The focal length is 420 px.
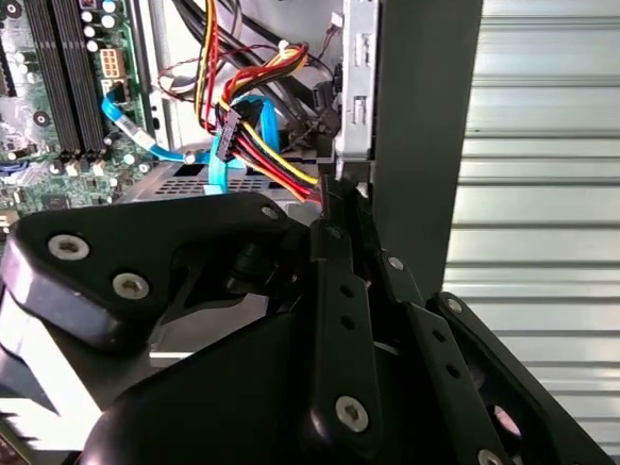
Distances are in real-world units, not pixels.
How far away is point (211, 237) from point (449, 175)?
0.115 meters

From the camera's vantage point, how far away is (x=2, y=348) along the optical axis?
0.075 meters

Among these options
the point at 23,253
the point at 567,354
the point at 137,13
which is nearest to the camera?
the point at 23,253

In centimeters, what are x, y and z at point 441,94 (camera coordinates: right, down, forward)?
(5.0, -5.3, 16.1)

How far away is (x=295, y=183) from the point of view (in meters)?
0.166

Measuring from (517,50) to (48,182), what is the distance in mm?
381

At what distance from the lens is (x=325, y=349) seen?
74mm

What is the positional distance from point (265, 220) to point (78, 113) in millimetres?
268

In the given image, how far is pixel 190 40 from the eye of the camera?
0.304m

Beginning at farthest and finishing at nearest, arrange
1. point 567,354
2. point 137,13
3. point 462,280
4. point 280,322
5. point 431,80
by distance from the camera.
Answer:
point 567,354 > point 462,280 > point 137,13 > point 431,80 > point 280,322

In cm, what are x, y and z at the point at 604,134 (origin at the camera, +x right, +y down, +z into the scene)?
(23.7, -7.9, 34.1)

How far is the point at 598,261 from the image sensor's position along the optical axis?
390 millimetres

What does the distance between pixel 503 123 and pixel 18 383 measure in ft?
1.159

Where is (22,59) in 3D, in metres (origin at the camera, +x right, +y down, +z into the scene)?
(-0.203, -0.123, 0.293)

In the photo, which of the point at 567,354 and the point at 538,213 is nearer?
the point at 538,213

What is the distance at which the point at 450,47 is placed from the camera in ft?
0.506

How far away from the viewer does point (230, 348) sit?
0.075 meters

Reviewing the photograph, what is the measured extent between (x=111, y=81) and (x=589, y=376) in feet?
1.755

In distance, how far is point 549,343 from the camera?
1.410ft

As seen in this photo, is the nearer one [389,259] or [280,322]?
[280,322]

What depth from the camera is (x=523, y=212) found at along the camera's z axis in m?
0.370

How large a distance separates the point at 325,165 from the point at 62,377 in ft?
0.716

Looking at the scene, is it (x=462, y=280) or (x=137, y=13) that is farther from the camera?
(x=462, y=280)
